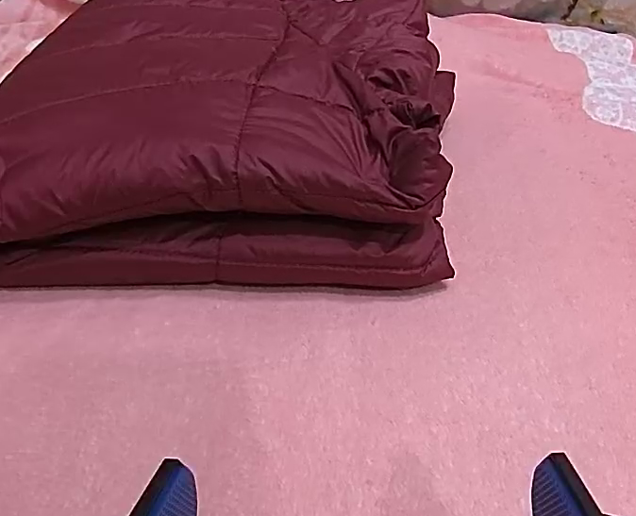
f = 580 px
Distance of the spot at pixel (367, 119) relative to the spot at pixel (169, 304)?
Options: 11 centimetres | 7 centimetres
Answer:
11 centimetres
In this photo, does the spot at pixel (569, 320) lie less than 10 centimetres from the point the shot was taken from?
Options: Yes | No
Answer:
No
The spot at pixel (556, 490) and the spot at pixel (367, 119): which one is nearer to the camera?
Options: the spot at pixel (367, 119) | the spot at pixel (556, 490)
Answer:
the spot at pixel (556, 490)
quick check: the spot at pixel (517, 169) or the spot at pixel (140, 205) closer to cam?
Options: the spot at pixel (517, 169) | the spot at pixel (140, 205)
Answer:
the spot at pixel (140, 205)
